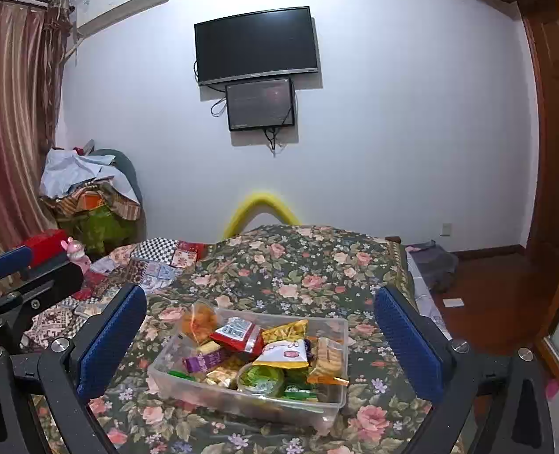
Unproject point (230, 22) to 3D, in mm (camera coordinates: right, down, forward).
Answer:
(-273, -1222, 1280)

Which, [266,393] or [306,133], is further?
[306,133]

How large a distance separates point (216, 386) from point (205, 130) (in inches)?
62.19

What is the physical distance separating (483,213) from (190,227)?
2.14 m

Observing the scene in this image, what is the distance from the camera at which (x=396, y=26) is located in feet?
4.04

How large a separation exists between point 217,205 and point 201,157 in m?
0.34

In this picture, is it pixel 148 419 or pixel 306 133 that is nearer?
pixel 148 419

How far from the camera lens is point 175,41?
4.601 ft

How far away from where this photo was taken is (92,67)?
4.878 feet

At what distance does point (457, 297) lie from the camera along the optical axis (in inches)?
53.80

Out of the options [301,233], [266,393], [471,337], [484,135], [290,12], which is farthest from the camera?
[484,135]

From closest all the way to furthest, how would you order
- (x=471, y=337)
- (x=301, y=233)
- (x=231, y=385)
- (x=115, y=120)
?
1. (x=231, y=385)
2. (x=301, y=233)
3. (x=471, y=337)
4. (x=115, y=120)

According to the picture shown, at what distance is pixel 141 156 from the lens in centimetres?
170.5

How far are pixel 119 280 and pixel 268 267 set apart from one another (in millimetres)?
694

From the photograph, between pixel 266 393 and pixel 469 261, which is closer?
pixel 266 393

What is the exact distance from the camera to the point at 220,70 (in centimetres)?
139.9

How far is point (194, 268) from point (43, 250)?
31.44 inches

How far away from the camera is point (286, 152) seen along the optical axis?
1609 mm

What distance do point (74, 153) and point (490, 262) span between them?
3.21 metres

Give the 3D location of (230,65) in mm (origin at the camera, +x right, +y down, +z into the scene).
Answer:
(-274, -947, 1382)

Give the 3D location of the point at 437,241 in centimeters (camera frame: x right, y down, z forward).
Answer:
(112.3, 11.5, 170.7)

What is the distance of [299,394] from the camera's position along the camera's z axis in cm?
29.1

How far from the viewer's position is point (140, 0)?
1206 millimetres
